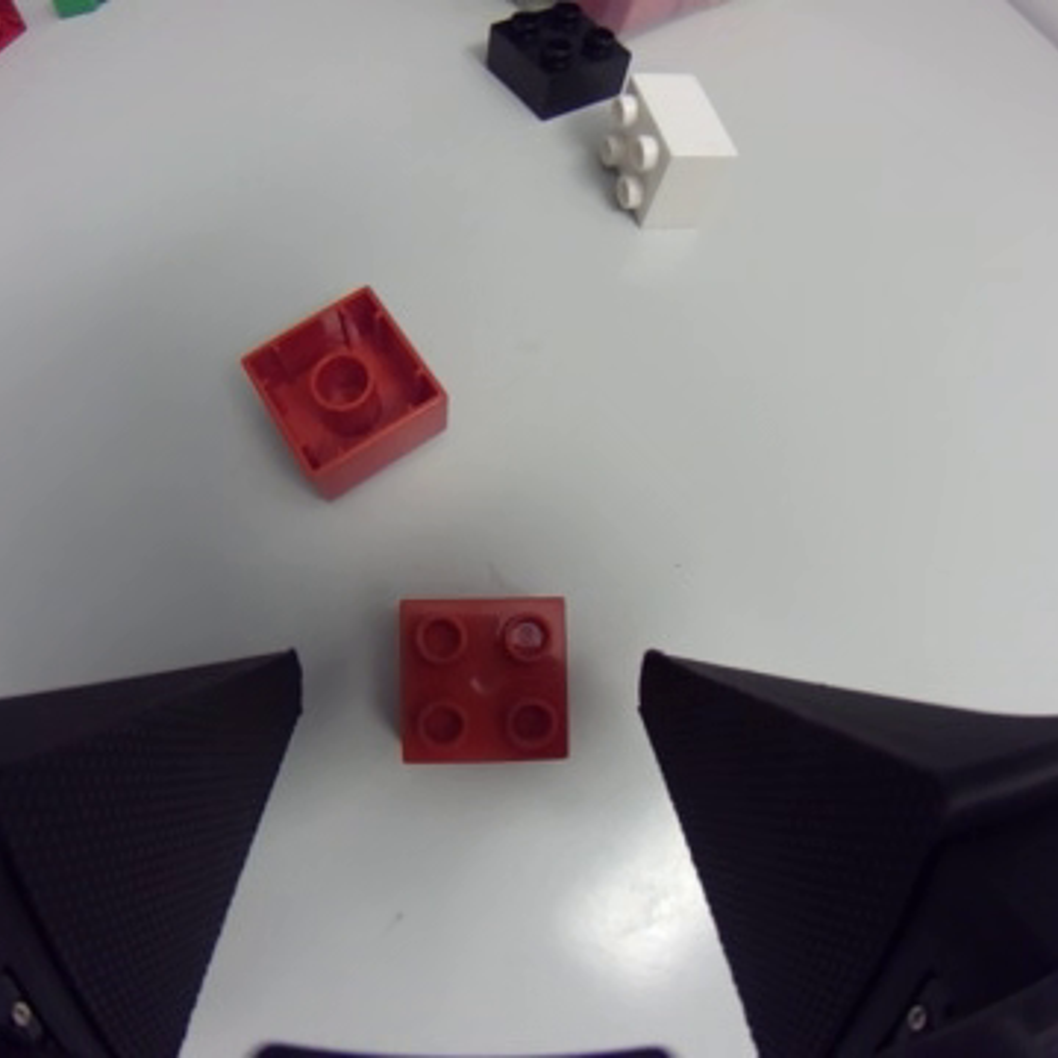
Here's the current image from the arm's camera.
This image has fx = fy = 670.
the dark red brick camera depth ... 5in
